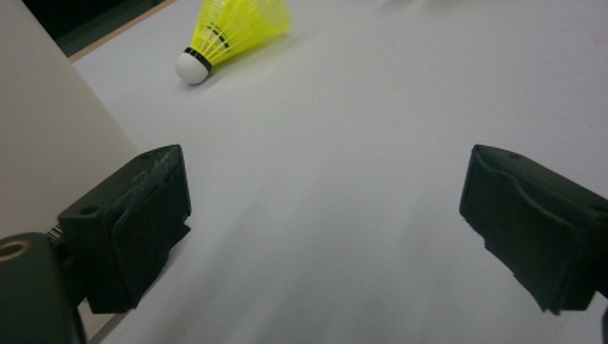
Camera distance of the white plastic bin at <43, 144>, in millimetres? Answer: 103 mm
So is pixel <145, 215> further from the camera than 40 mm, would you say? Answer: yes
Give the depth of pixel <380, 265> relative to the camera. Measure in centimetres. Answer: 13.4 cm
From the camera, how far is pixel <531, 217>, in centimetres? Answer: 6.8 cm
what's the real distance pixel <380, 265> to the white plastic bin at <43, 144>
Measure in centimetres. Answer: 13.4 cm
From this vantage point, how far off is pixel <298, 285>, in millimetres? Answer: 136 mm
